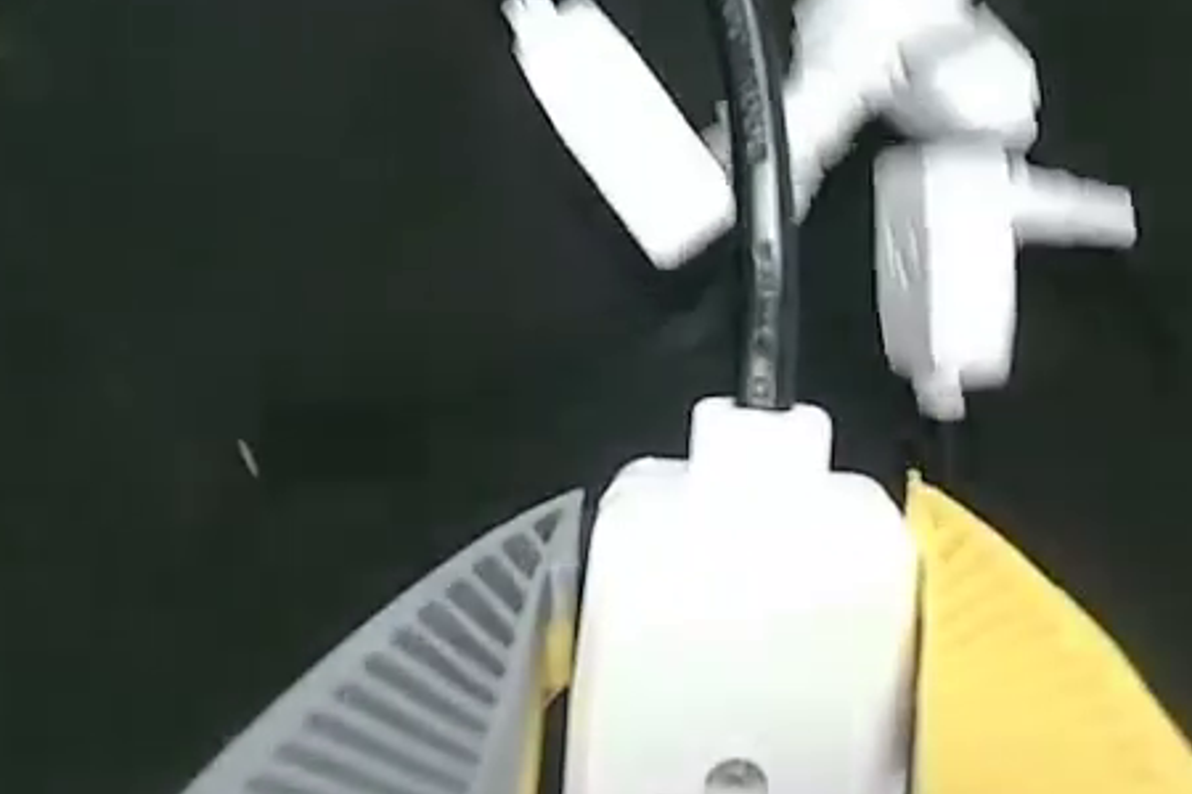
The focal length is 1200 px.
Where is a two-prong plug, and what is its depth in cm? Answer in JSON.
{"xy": [952, 263], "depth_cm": 27.3}
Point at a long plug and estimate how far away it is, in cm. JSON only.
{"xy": [626, 152], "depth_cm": 24.5}
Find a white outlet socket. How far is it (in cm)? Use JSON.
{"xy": [740, 737], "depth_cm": 10.8}
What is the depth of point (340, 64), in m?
0.24
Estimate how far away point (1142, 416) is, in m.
0.31
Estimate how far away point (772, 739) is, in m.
0.11
